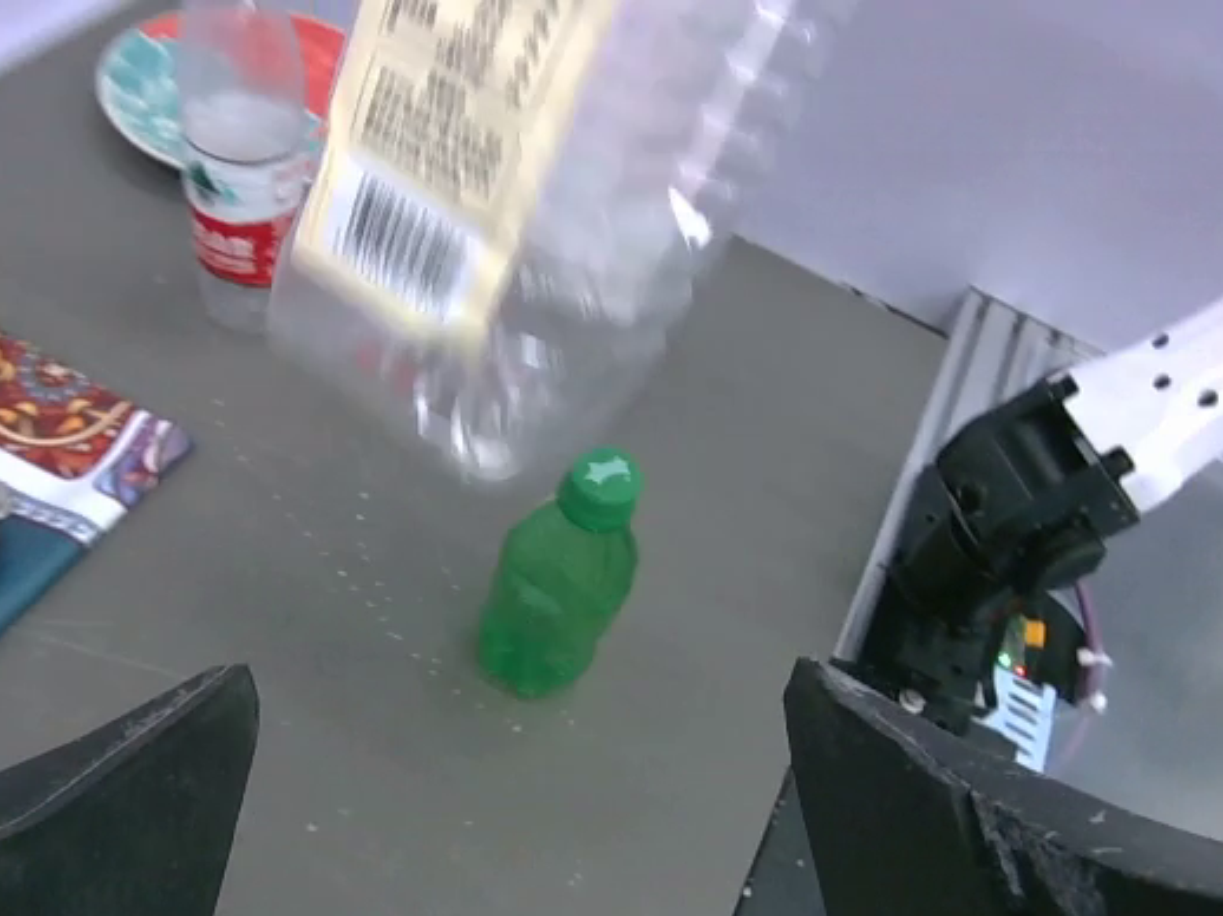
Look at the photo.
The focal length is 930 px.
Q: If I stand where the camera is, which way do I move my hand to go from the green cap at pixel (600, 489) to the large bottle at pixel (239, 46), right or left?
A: left
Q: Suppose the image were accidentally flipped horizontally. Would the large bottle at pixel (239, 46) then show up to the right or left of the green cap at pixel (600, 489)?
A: right
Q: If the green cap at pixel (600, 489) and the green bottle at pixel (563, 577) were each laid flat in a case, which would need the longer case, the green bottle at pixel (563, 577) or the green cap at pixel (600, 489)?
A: the green bottle
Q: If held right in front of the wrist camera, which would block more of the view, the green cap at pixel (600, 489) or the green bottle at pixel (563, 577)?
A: the green bottle
